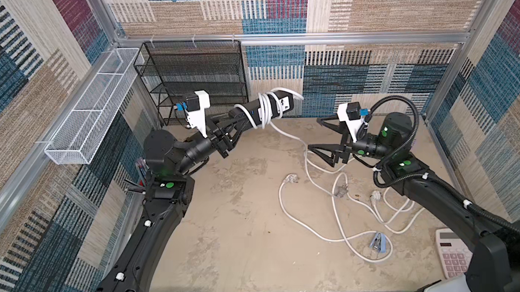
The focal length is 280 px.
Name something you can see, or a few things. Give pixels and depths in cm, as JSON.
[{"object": "blue binder clip", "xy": [379, 242], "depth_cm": 86.5}]
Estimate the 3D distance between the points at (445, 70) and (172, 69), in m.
1.044
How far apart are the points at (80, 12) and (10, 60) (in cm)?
29.3
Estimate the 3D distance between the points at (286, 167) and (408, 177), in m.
0.552
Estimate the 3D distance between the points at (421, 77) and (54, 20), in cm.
119.7
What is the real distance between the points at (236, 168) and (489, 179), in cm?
86.3
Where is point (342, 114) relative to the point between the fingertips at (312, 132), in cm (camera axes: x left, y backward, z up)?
-5.6, 9.1, 3.7
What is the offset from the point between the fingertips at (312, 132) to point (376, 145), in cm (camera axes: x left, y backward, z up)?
-14.6, 4.5, -3.3
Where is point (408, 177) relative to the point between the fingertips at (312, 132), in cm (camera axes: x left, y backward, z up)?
-18.7, 12.3, -10.0
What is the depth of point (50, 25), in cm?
69.6
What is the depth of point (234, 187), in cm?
102.2
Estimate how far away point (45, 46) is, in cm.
67.7
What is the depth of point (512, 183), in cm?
82.3
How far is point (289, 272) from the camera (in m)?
0.834
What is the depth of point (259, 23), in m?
0.932
